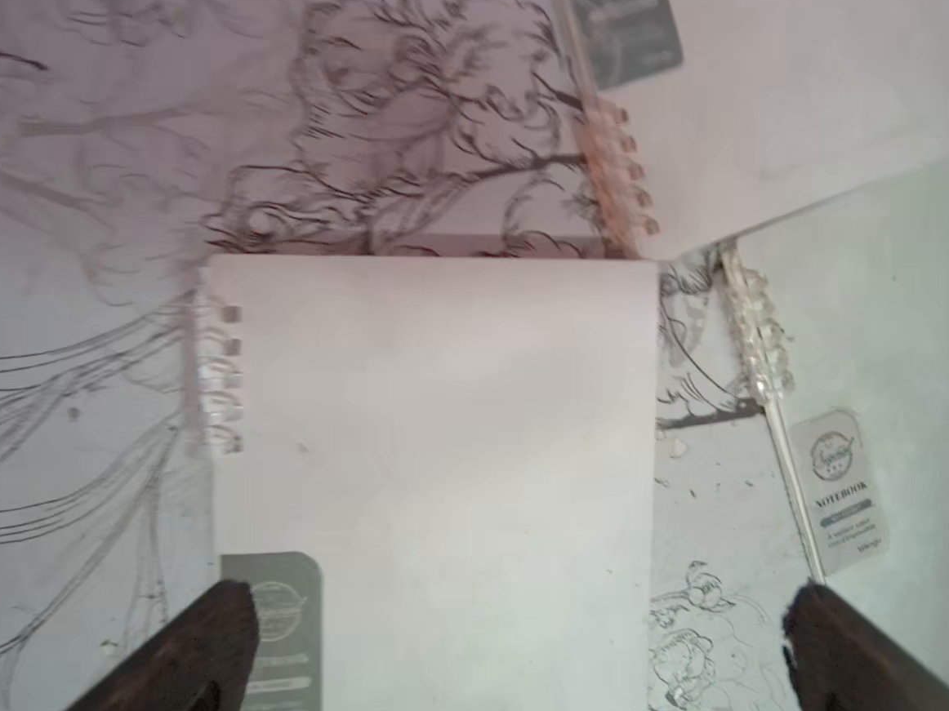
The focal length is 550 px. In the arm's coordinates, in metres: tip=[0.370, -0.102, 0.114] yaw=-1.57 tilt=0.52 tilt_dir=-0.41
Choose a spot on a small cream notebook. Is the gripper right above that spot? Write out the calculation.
Small cream notebook: at (428, 401)
Spot straight below the gripper: (462, 460)
Error right in the picture: about -0.011 m
Error up in the picture: about 0.020 m
Picture right, in the arm's axes = (cos(yaw), sin(yaw)) = (cos(-1.57), sin(-1.57)) = (0.001, -1.000)
Picture up, in the arm's axes = (-sin(yaw), cos(yaw)) = (1.000, 0.001)
Move = error right * picture right + error up * picture up = -0.011 * (0.001, -1.000) + 0.020 * (1.000, 0.001) = (0.020, 0.011) m
Target = tip + move = (0.370, -0.102) + (0.020, 0.011) = (0.390, -0.091) m
Length of the move = sqrt(0.020^2 + 0.011^2) = 0.023 m
Lined up (within 0.02 m)? 0.023 >= 0.02, so no
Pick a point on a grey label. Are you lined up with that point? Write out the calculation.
Grey label: at (281, 710)
Spot straight below the gripper: (462, 460)
Error right in the picture: about -0.060 m
Error up in the picture: about -0.076 m
Picture right, in the arm's axes = (cos(yaw), sin(yaw)) = (cos(-1.57), sin(-1.57)) = (0.001, -1.000)
Picture up, in the arm's axes = (-sin(yaw), cos(yaw)) = (1.000, 0.001)
Move = error right * picture right + error up * picture up = -0.060 * (0.001, -1.000) + (-0.076) * (1.000, 0.001) = (-0.076, 0.060) m
Target = tip + move = (0.370, -0.102) + (-0.076, 0.060) = (0.294, -0.042) m
Length of the move = sqrt((-0.076)^2 + 0.060^2) = 0.097 m
Lined up (within 0.02 m)? 0.097 >= 0.02, so no
